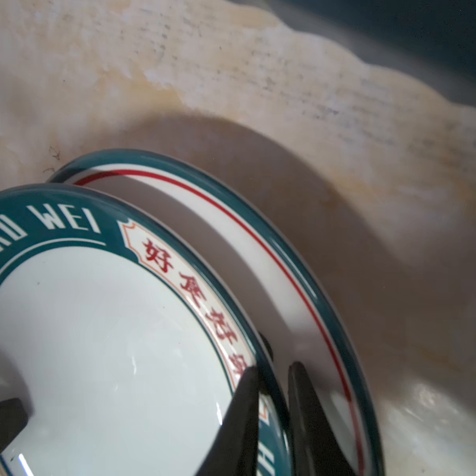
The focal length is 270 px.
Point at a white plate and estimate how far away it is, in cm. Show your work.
Position in the image: (274, 286)
Endpoints: (105, 150), (370, 401)
Size in the image = √((370 - 105)² + (401 - 150)²) = 365 px
Real size ≈ 11.9 cm
Distance = focal length · real size / size in the image = 270 · 11.9 / 365 = 8.8 cm
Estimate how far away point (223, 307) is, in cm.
8.4
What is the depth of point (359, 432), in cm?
7.9
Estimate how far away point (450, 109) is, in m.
0.076
